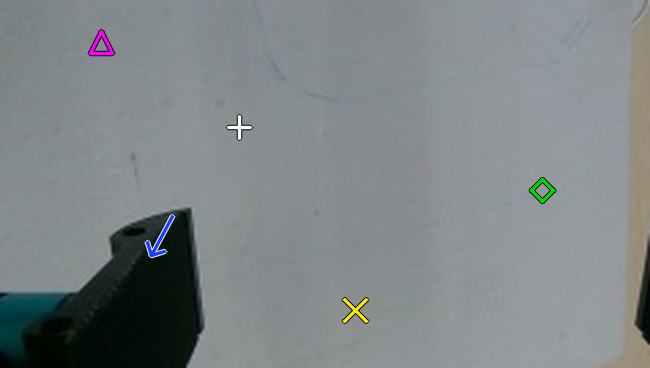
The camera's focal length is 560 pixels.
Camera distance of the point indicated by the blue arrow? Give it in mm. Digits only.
86
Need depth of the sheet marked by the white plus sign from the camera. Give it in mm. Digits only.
252
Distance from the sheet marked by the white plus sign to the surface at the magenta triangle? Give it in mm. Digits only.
63
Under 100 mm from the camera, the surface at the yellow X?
Nope
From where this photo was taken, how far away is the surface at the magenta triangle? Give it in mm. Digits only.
230
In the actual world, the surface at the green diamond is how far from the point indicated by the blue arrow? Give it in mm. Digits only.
266
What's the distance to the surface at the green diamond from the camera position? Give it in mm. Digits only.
307
